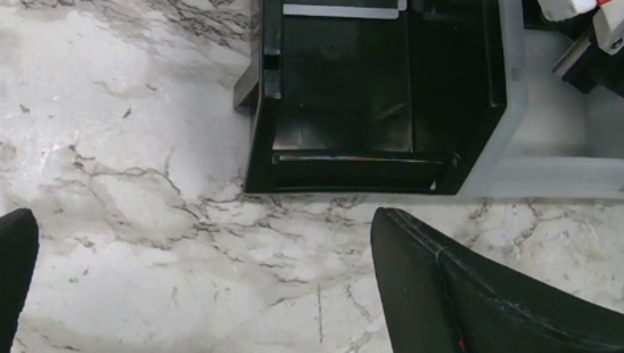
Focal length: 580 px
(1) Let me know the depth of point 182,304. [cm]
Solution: 31.1 cm.
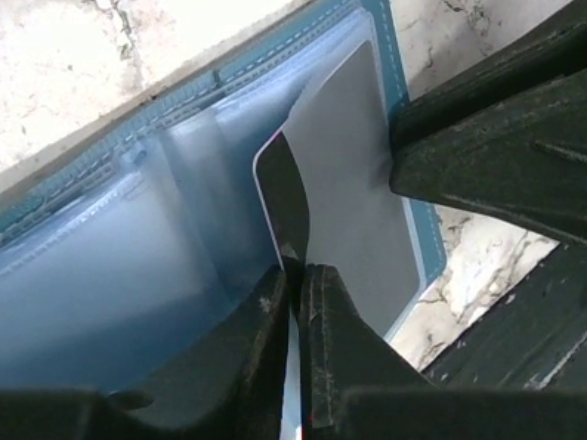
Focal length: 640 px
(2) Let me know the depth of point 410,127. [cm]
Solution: 16.8 cm.
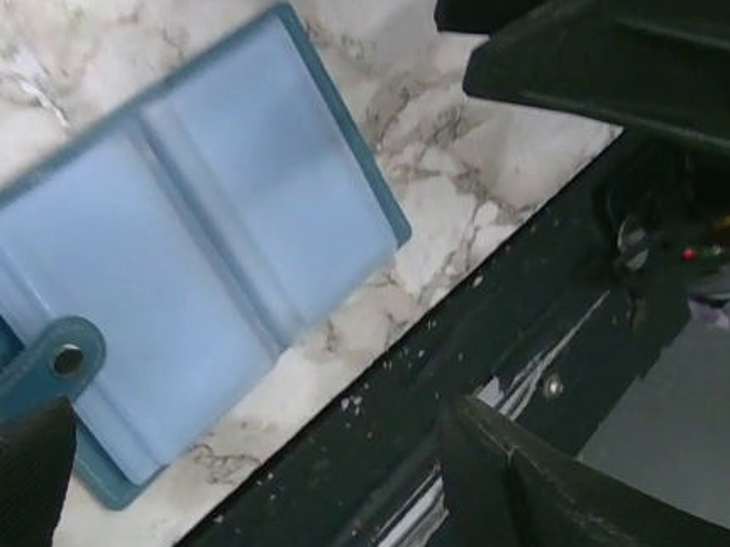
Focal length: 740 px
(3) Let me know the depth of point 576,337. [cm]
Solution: 39.5 cm.
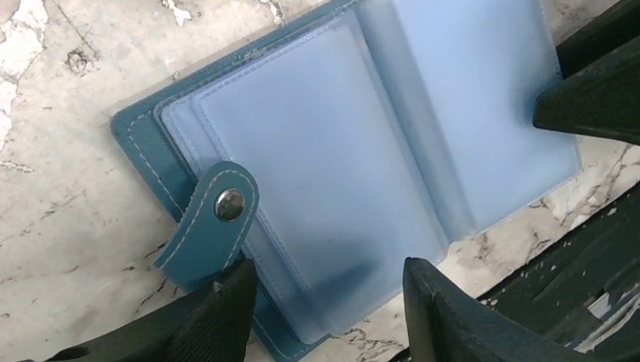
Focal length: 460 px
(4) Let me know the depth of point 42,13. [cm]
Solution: 12.4 cm.
